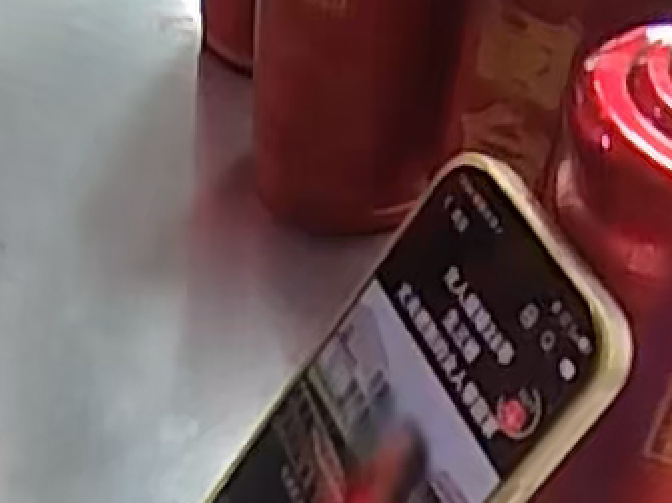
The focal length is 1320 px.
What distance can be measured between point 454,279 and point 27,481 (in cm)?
16.9

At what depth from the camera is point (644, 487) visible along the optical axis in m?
0.312

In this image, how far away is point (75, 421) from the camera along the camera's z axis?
0.428m

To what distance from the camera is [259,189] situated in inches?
20.28

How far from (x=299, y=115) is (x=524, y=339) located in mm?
229

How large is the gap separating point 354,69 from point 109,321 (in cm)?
12.6

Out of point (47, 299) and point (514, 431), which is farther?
point (47, 299)

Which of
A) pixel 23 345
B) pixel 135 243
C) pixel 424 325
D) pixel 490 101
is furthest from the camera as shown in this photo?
pixel 135 243

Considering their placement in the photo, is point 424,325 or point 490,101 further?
point 490,101

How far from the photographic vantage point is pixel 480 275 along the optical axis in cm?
30.2

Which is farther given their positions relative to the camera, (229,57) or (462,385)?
(229,57)

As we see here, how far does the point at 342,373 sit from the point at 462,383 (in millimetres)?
45

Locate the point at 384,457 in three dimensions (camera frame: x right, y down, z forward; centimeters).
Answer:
(1.2, 5.0, 31.7)

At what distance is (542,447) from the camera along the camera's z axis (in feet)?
0.911

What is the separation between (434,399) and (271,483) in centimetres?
6.6

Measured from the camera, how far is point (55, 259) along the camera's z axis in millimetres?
496

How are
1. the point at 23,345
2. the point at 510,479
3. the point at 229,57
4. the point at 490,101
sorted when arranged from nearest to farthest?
the point at 510,479
the point at 490,101
the point at 23,345
the point at 229,57

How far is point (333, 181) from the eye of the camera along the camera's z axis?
495 mm

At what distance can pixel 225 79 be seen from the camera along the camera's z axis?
59.4cm

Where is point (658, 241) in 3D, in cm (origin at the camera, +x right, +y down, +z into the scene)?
(7.0, -0.2, 28.2)

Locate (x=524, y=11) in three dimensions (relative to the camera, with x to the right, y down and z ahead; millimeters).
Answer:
(54, -69, 379)

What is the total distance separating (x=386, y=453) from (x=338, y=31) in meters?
0.200

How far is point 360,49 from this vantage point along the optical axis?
1.543 feet
